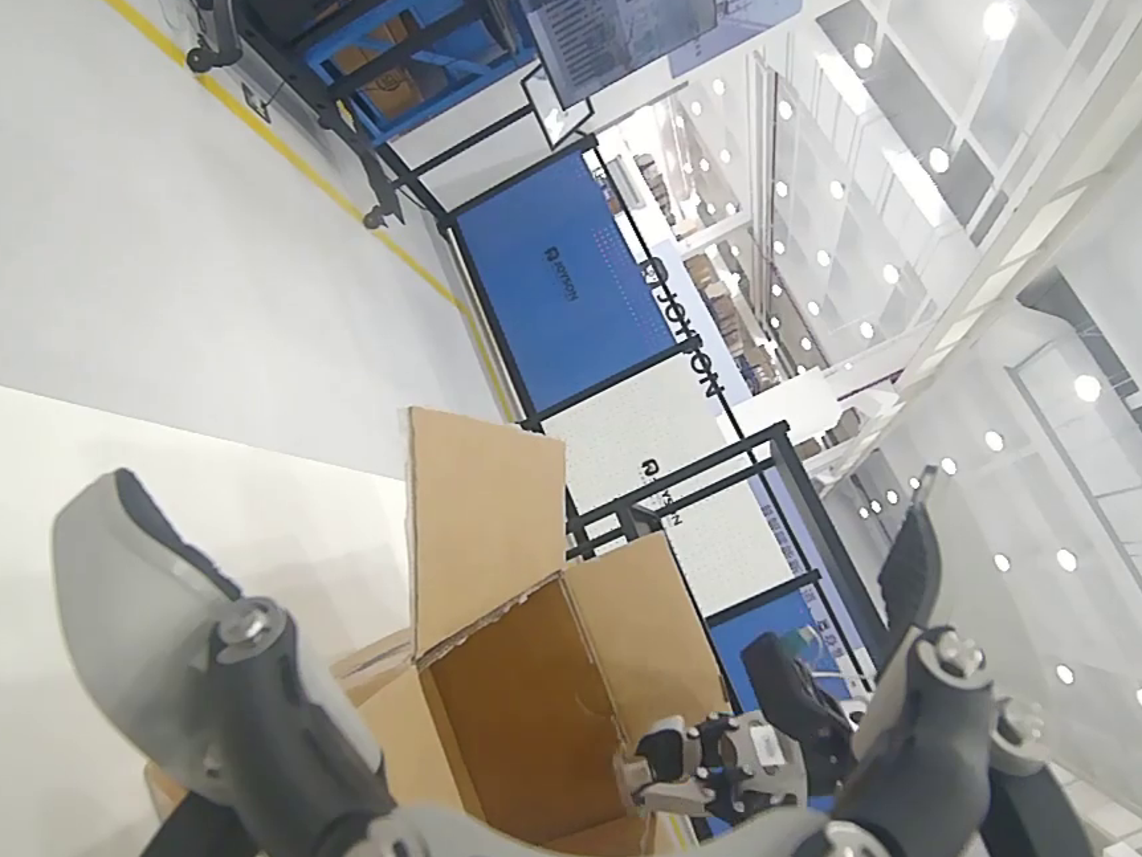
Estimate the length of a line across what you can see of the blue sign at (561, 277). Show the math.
Physical size ≈ 85.7 cm
Opposite edges: (492, 311), (626, 247)
Size in the image = √((626 − 492)² + (311 − 247)²) = 148 px
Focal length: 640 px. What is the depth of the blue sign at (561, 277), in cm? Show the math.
Depth = focal length × physical size ÷ size in the image = 640 × 85.7 ÷ 148 = 370.6 cm
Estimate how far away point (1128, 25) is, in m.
3.403
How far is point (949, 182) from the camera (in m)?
4.948
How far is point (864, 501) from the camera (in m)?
6.411
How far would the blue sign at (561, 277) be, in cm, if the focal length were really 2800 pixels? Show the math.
Depth = focal length × physical size ÷ size in the image = 2800 × 85.7 ÷ 148 = 1621.4 cm
